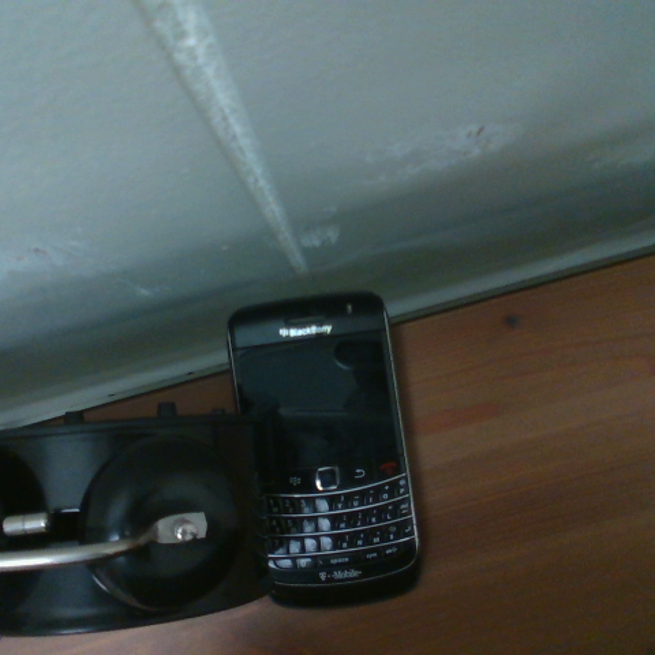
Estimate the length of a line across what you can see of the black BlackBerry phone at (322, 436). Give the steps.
Physical span ~ 10.0 cm
Endpoints: (303, 301), (345, 587)
Span in the image = sqrt((345 - 303)**2 + (587 - 301)**2) = 289 px
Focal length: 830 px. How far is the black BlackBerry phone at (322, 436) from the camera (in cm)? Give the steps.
Distance = focal length * physical span / span in the image = 830 * 10.0 / 289 = 28.7 cm
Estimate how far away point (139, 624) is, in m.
0.206
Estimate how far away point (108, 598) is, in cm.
20.4
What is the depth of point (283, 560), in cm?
28.7
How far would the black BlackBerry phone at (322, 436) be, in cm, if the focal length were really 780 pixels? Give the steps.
Distance = focal length * physical span / span in the image = 780 * 10.0 / 289 = 27.0 cm
